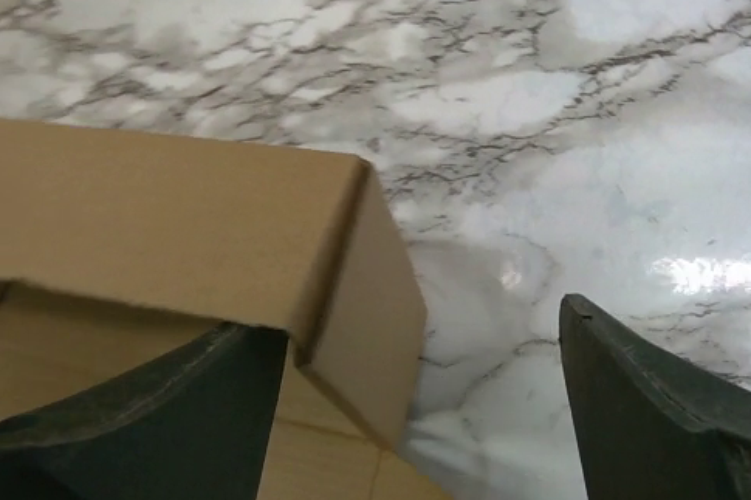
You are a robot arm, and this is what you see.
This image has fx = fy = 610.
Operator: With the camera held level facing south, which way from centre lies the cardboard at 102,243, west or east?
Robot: east
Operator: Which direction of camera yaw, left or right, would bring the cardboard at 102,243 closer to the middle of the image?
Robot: left
